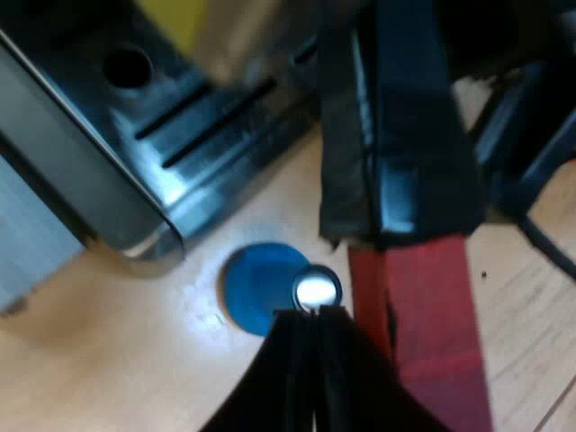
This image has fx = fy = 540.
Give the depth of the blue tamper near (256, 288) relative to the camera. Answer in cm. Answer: About 26.4 cm.
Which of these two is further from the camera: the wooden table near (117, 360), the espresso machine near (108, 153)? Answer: The wooden table.
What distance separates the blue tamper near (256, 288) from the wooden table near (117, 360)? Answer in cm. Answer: About 7.4 cm.
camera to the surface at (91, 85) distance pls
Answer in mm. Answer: About 211 mm.
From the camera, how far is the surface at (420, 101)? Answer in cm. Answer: About 9.9 cm.
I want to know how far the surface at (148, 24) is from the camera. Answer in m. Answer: About 0.221 m.
